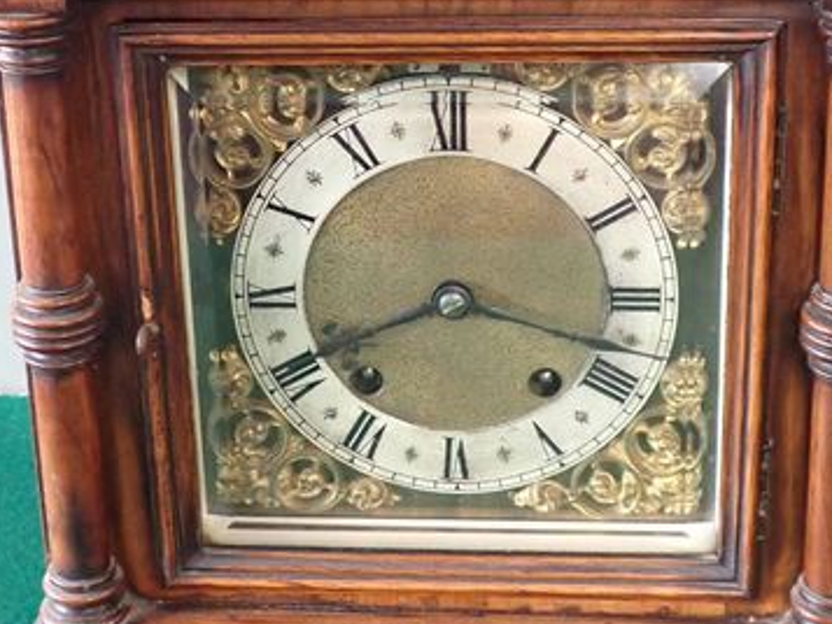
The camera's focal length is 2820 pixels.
What's the distance from my viewpoint to the brass ornament at [639, 459]? Give it in inches. 35.6 inches, roughly.
Determine the distance from the gilt brass dial plate at [457, 301] to the brass ornament at [639, 459]. Give it in inches. About 3.2 inches apart.
How far into the scene is the gilt brass dial plate, counting from the camera? Give it in inches. Around 34.8 inches.
Calculate the distance from the surface at [360, 280] to the brass clock dial at [455, 287]. Give it in inches. Estimated: 1.2 inches.
Give me the range from the camera to the brass clock dial. Give it in inches. Around 34.8 inches.
What depth does the camera see the surface at [360, 280] at? Give it in inches. Around 35.0 inches.
